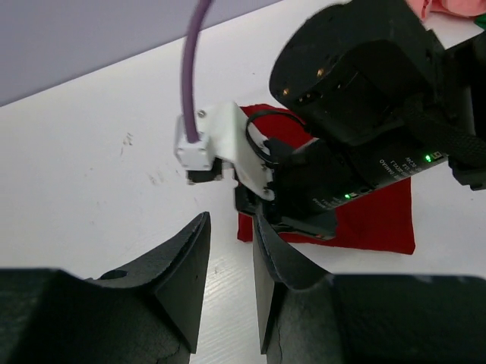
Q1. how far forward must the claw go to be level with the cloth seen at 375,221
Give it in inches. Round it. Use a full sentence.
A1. Ignoring sideways offset, the cloth seen at 375,221 is ahead of the fingertips along the gripper's axis by 5 in.

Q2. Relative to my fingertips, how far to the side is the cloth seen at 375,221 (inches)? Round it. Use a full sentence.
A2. Laterally, the cloth seen at 375,221 lies away from the gripper tips by 7 in to the right.

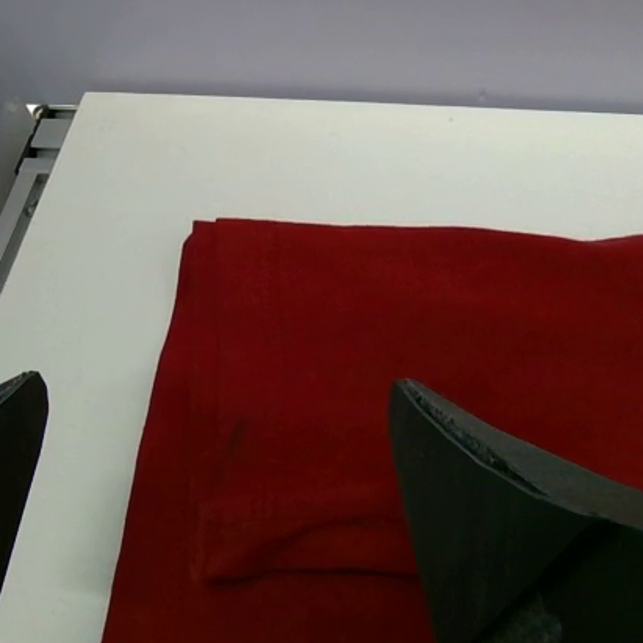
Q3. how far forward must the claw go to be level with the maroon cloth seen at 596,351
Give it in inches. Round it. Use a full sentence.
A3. Ignoring sideways offset, the maroon cloth seen at 596,351 is ahead of the fingertips along the gripper's axis by 2 in.

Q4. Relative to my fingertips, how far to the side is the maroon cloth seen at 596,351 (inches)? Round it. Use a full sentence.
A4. Laterally, the maroon cloth seen at 596,351 lies away from the gripper tips by 5 in to the right.

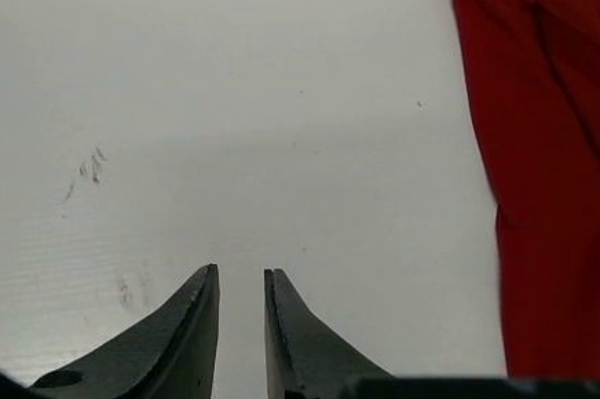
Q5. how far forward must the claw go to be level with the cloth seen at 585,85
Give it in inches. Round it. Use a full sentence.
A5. Ignoring sideways offset, the cloth seen at 585,85 is ahead of the fingertips along the gripper's axis by 11 in.

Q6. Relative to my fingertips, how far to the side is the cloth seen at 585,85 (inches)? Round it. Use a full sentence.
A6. Laterally, the cloth seen at 585,85 lies away from the gripper tips by 10 in to the right.

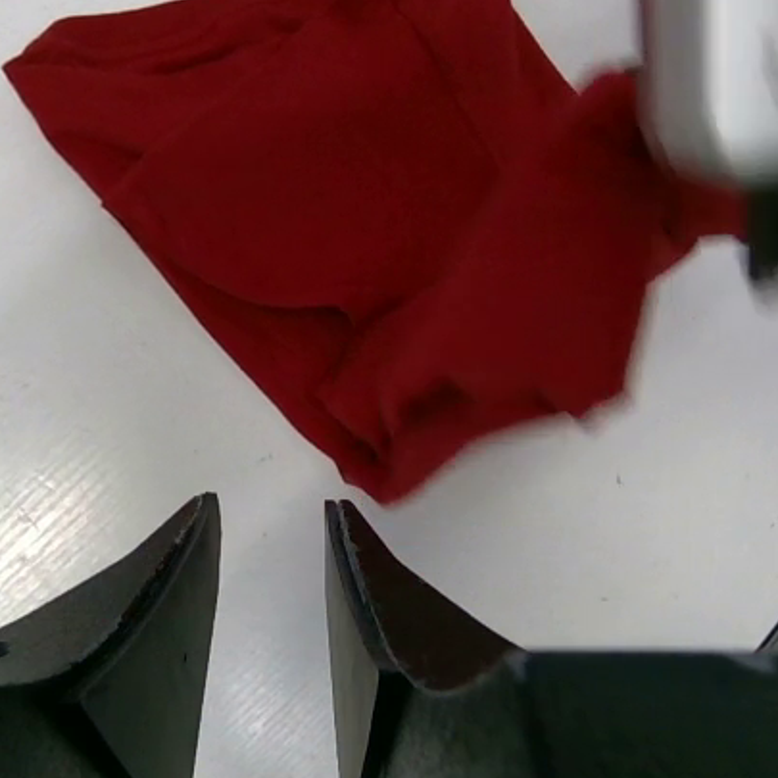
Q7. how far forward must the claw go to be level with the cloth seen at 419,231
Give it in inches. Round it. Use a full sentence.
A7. Ignoring sideways offset, the cloth seen at 419,231 is ahead of the fingertips along the gripper's axis by 8 in.

